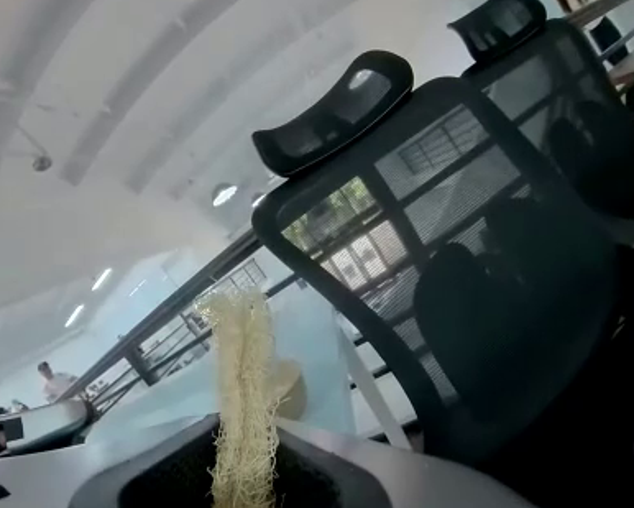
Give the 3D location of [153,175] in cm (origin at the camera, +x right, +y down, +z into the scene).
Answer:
(-290.1, -158.9, 390.3)

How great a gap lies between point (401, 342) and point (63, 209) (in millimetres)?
3919

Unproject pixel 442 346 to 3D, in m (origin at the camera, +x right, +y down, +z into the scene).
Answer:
(0.168, 0.112, 0.314)

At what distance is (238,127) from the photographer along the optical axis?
14.614ft

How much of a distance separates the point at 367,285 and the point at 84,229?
3.872 m

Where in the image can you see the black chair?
[482, 199]

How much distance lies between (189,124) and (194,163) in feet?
3.185

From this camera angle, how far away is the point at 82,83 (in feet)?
5.401

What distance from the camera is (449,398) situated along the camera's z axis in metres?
0.292

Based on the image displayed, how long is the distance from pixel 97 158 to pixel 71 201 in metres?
0.754

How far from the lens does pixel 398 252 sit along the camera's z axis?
1.188 feet

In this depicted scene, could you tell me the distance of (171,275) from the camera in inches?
203.34

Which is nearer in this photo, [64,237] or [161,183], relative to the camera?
[64,237]

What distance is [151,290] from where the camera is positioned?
16.175 feet

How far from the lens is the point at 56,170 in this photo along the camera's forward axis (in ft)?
6.881

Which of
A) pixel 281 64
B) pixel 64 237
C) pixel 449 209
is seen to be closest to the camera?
pixel 449 209

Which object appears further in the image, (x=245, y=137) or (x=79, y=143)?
(x=245, y=137)

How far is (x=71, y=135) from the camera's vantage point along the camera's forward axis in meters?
1.970
